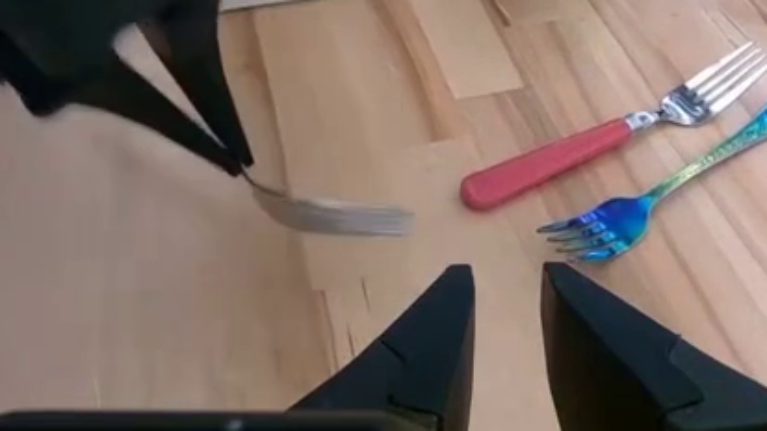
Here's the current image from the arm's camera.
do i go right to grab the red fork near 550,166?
yes
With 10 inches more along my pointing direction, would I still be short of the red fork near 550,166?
no
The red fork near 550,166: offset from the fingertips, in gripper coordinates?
1.4 inches right, then 1.6 inches down, then 7.2 inches forward
